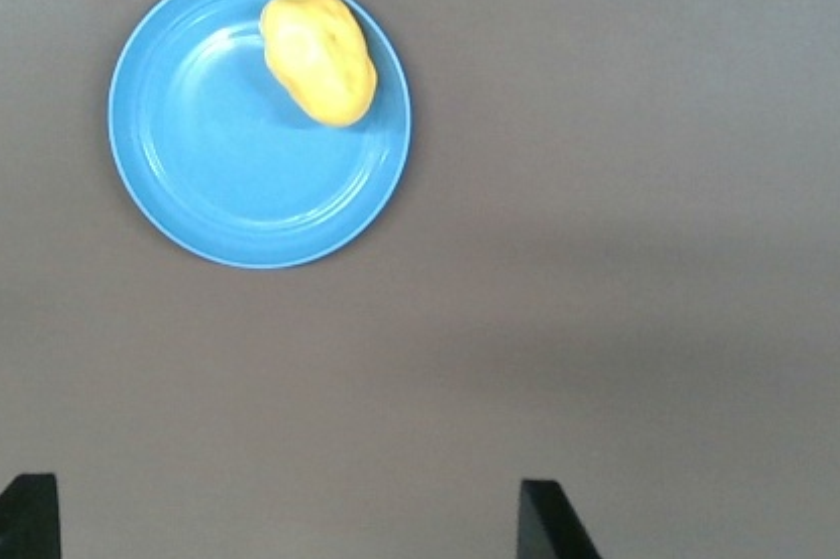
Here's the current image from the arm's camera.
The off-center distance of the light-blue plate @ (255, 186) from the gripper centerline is 2 inches to the left.
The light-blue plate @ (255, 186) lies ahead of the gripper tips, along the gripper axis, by 15 inches.
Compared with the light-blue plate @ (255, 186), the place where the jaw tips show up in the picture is lower.
